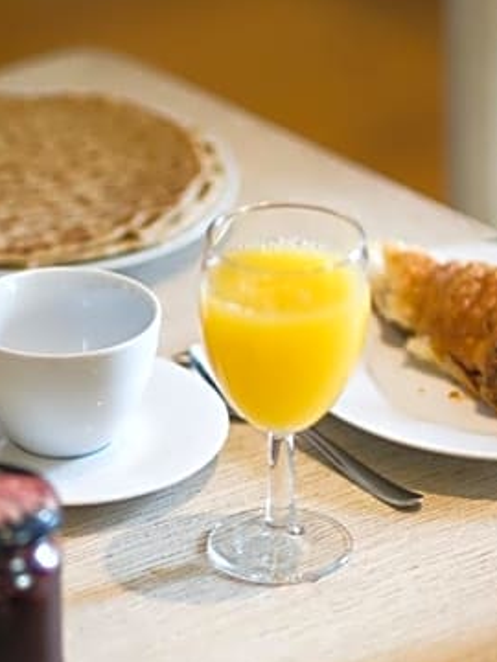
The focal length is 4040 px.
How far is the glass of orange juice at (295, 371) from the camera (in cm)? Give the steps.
Edges: (285, 201), (285, 586)
True size ≈ 16.5 cm
Size in the image = 586 - 201 = 385 px
Distance from the camera = focal length × true size / size in the image = 4040 × 16.5 / 385 = 173.1 cm
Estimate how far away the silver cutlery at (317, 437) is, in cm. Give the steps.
Edges: (183, 355), (419, 511)
True size ≈ 12.7 cm
Size in the image = √((419 - 183)² + (511 - 355)²) = 283 px
Distance from the camera = focal length × true size / size in the image = 4040 × 12.7 / 283 = 181.3 cm
